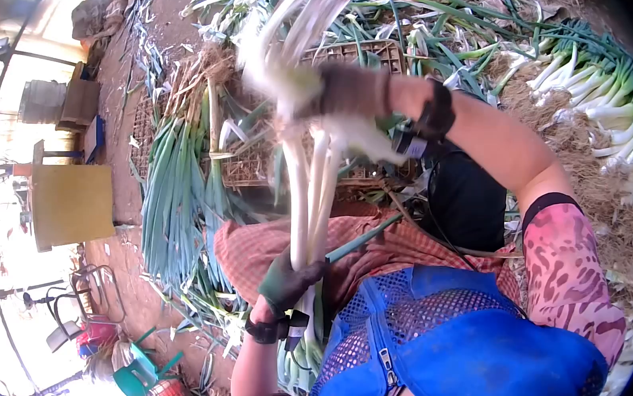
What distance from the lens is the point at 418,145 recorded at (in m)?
0.27

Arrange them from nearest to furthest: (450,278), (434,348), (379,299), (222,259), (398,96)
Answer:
(434,348), (398,96), (450,278), (379,299), (222,259)

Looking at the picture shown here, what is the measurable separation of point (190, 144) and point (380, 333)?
77.3 cm

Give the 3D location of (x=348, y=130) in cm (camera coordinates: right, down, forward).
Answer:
(4.0, -8.3, 29.2)

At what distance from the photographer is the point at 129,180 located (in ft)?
4.29

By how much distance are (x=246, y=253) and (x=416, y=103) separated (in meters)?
0.40

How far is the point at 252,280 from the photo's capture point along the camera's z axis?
457 mm

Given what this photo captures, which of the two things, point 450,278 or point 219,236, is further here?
point 219,236

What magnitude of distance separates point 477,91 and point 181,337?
200.1 cm

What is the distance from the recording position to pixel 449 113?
0.22 m

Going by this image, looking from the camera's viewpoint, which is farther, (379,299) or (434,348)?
(379,299)

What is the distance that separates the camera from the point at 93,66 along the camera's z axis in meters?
1.49

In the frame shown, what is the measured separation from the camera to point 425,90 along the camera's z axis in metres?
0.22

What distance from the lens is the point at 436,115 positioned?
22.6 centimetres

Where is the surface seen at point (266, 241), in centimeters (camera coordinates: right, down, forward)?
(-10.4, 9.0, 49.7)

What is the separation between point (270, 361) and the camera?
32.6 centimetres

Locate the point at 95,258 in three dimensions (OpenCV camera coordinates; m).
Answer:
(-2.104, 0.565, 1.565)

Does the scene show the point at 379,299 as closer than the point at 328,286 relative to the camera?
Yes

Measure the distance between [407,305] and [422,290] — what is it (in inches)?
1.27

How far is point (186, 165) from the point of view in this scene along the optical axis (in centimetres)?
72.1

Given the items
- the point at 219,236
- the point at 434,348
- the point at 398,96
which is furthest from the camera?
the point at 219,236

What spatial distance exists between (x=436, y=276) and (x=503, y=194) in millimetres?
230

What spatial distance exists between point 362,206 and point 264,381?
1.915 ft
